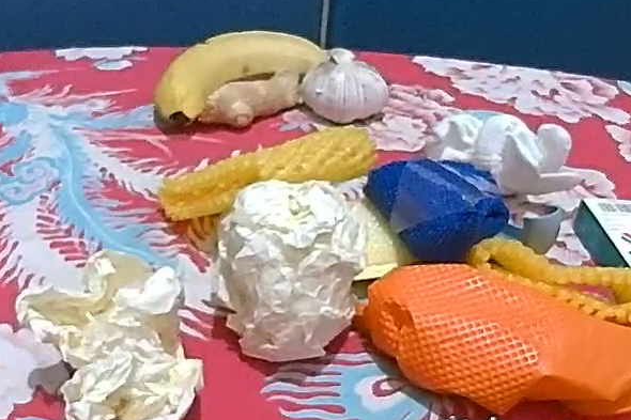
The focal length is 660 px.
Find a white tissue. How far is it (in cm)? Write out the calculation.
Position in the image: (293, 243)
Edges: (292, 184), (292, 359)
Apparent span = 359 − 184 = 175 px
Real span ≈ 6.3 cm
Distance = focal length × real span / apparent span = 660 × 6.3 / 175 = 23.8 cm
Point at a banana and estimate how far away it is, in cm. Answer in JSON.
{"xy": [221, 59], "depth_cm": 42.9}
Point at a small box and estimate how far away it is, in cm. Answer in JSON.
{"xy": [620, 233], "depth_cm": 29.6}
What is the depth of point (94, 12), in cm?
60.7
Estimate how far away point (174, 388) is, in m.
0.209
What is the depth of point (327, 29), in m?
0.666
